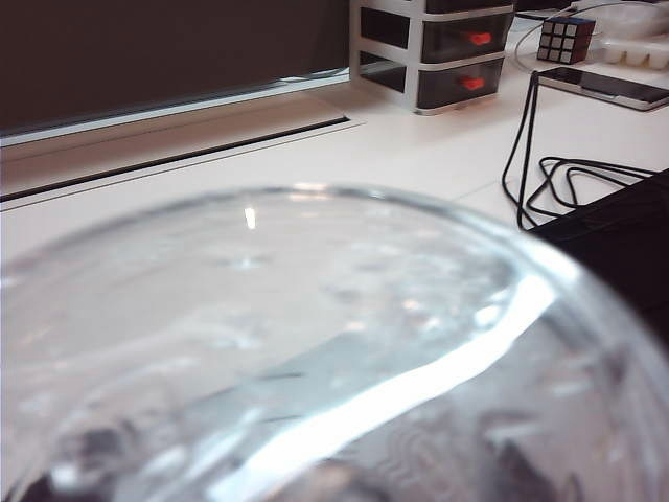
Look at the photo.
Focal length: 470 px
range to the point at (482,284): 28.7cm
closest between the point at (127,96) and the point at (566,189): The point at (566,189)
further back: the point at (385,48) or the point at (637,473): The point at (385,48)
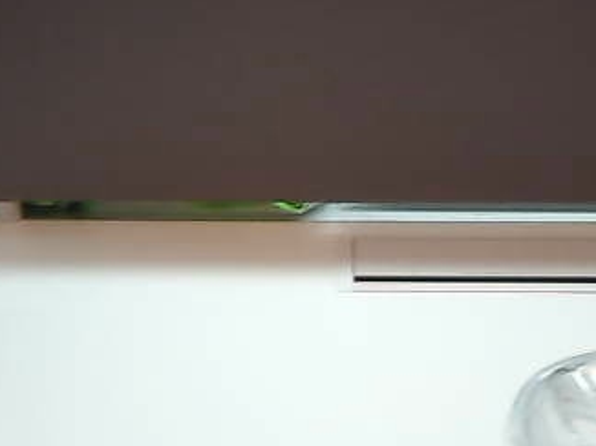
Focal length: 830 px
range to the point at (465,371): 50.4cm
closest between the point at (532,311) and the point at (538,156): The point at (532,311)
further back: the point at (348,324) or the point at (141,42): The point at (141,42)
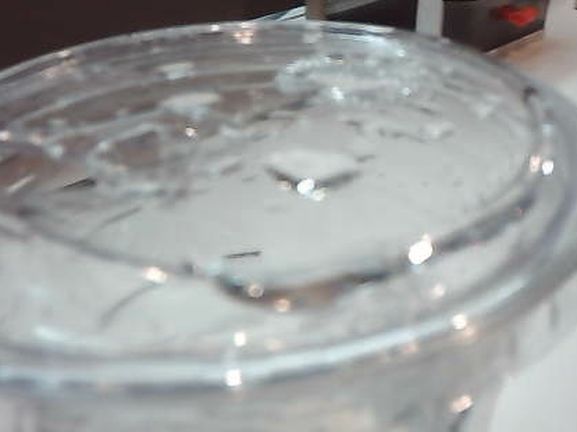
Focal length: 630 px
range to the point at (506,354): 21.4cm
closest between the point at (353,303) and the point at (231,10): The point at (353,303)
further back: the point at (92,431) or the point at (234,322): The point at (234,322)
